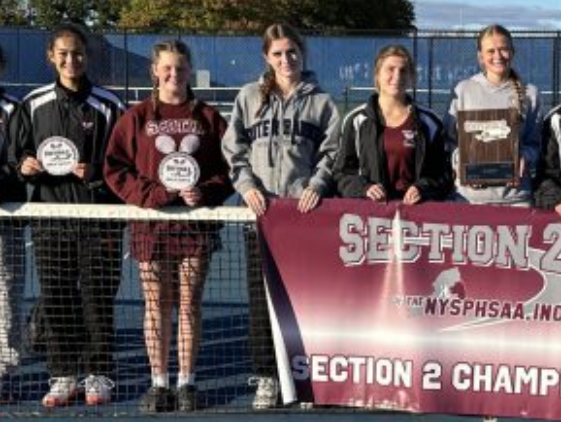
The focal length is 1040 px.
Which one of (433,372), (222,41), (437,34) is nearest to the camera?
(433,372)

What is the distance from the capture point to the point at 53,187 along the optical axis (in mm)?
5755

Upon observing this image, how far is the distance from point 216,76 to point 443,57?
783 cm

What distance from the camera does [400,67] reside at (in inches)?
203

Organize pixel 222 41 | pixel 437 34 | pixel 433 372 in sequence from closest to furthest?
1. pixel 433 372
2. pixel 437 34
3. pixel 222 41

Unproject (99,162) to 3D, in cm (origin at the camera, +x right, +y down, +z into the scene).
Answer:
(-92, -25, 570)

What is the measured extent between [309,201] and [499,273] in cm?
101

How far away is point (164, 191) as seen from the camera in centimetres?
540

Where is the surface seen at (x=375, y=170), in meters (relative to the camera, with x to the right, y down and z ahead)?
(0.48, -0.21, 5.32)

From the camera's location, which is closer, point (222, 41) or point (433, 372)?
point (433, 372)

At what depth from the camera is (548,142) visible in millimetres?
5169

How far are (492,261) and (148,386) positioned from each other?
7.19ft

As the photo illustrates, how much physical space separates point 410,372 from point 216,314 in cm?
286

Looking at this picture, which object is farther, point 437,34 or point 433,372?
point 437,34

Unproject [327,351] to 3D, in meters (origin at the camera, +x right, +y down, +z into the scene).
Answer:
(0.24, 0.71, 5.37)

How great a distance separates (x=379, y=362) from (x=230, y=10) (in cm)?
4777

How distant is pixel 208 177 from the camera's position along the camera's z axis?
5.52 meters

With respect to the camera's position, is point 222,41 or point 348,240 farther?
point 222,41

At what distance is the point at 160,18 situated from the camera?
173ft

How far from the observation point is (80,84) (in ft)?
18.7

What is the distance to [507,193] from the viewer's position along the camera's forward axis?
17.1 ft

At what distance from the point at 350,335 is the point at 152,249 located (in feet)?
3.54

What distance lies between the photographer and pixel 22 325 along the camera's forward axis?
238 inches
